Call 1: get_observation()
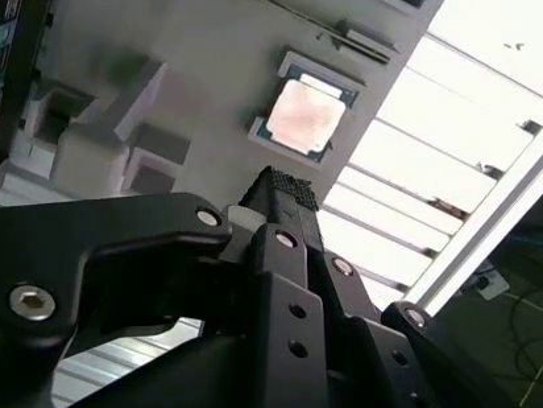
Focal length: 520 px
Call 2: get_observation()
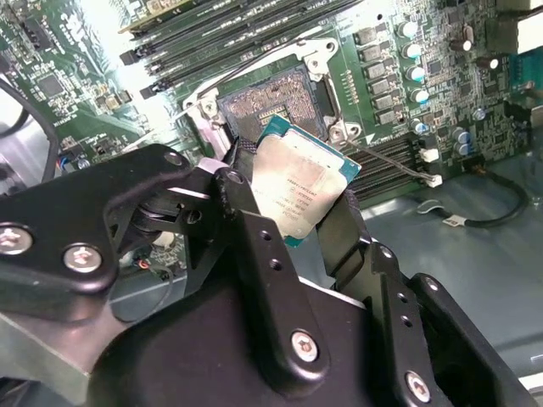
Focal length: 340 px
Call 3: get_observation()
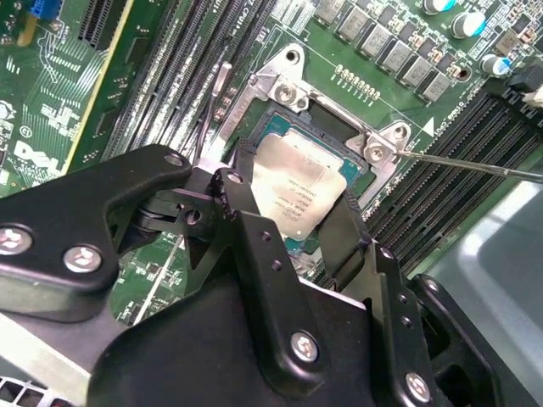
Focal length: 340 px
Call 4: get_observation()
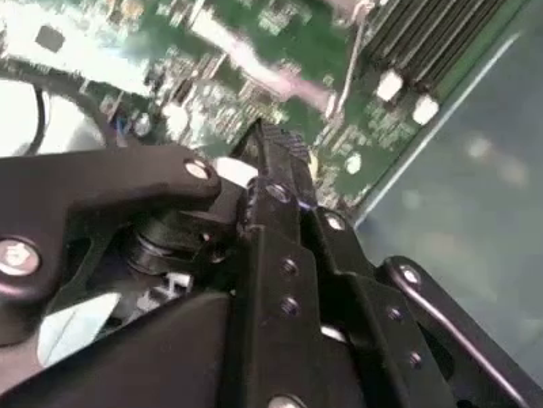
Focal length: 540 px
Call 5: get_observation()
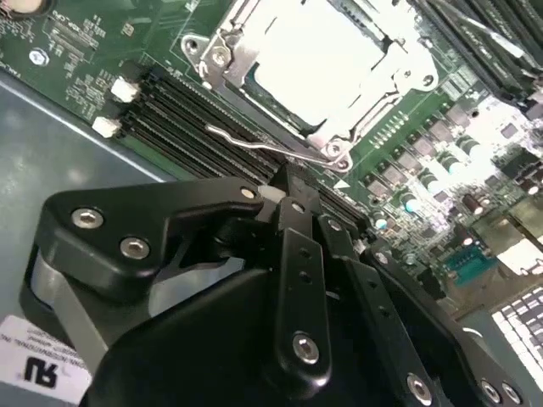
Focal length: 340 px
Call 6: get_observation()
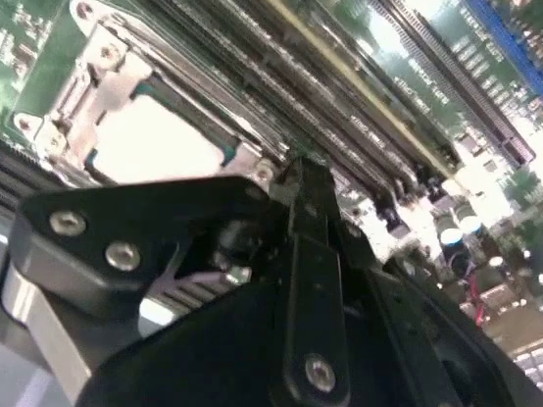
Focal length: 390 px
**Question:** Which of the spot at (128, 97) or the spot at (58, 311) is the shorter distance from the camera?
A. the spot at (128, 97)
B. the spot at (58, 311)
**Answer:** B.

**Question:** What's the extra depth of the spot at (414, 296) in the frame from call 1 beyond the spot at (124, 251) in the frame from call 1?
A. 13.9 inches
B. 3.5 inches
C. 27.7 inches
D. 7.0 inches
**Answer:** A.

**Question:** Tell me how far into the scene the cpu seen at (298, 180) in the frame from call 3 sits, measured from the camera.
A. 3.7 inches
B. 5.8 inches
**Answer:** B.

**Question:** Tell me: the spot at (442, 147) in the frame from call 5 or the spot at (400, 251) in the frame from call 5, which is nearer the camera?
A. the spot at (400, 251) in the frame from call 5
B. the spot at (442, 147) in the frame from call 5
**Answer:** B.

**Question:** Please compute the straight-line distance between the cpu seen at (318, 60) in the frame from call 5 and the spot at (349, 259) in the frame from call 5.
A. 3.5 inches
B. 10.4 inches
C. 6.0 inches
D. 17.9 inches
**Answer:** A.

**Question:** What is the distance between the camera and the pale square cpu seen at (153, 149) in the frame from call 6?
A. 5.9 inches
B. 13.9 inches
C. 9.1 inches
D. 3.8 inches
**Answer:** A.

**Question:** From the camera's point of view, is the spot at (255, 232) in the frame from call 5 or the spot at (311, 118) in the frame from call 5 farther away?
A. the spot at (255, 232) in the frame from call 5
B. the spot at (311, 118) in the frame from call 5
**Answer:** B.

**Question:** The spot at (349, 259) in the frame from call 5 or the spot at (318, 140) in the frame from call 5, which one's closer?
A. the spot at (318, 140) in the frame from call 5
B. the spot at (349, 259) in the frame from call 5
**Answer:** B.

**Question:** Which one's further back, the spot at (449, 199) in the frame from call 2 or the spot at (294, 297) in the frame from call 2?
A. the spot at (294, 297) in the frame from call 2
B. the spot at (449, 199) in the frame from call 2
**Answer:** B.

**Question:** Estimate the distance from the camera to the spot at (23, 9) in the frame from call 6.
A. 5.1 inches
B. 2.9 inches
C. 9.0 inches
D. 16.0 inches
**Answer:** A.

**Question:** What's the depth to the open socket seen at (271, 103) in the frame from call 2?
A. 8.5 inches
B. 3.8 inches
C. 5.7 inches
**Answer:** A.

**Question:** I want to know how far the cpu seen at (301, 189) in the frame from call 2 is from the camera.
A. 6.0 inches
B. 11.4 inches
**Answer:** A.

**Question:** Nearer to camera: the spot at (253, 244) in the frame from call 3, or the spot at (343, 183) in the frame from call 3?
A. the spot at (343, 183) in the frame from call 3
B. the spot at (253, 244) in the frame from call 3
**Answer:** B.

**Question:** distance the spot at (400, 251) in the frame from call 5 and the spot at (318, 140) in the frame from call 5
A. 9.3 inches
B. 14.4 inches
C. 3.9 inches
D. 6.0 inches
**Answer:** C.

